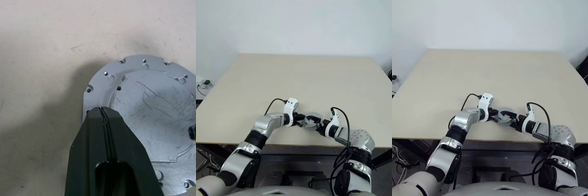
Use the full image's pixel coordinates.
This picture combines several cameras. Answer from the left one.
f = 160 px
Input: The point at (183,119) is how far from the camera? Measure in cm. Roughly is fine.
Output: The camera is separated from the point at (183,119) by 11 cm.
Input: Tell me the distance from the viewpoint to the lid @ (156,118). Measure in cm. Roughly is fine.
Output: Seen from the camera, the lid @ (156,118) lies at a depth of 10 cm.
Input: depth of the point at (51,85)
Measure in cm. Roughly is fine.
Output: The camera sees the point at (51,85) at a depth of 13 cm.
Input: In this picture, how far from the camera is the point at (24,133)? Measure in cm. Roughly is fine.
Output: The point at (24,133) has a depth from the camera of 11 cm.
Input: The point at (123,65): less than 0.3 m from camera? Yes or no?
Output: Yes.
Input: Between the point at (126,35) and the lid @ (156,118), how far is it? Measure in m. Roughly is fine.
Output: distance from the lid @ (156,118) to the point at (126,35) is roughly 0.12 m
